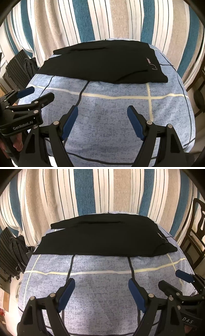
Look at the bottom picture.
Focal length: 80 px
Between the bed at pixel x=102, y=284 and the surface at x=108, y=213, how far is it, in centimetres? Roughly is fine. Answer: 42 cm
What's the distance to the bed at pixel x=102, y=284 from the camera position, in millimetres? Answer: 172 mm
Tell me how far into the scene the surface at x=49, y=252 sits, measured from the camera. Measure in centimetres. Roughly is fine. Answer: 23 cm
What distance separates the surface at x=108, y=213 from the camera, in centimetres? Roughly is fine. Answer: 43 cm
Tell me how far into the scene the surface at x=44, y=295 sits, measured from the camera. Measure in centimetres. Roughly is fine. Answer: 15 cm
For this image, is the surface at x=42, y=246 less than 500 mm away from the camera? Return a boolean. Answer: True
